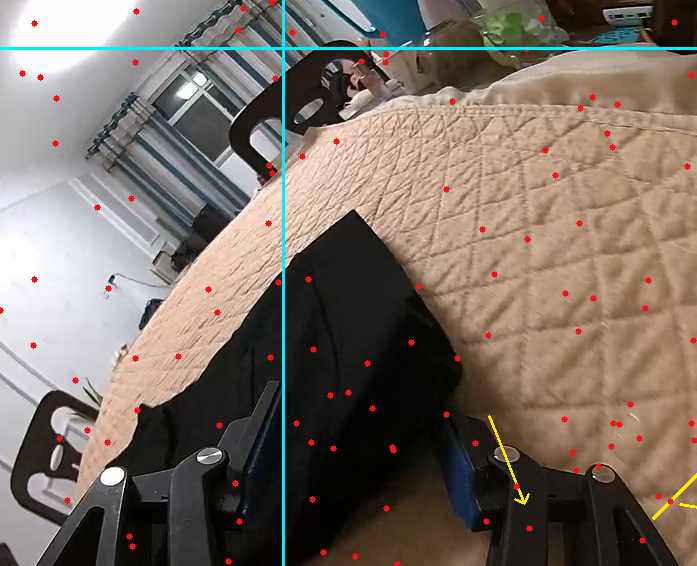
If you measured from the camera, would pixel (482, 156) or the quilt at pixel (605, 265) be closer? That would be the quilt at pixel (605, 265).
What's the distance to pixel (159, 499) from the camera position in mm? Estimated at 59 mm.
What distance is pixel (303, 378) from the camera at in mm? 158 mm.
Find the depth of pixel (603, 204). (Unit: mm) Its depth is about 119 mm.
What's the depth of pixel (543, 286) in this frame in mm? About 122 mm.
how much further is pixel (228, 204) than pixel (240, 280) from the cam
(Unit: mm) Depth difference is 3918 mm.
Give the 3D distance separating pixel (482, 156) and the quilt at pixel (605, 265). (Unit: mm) That's roughly 139 mm.
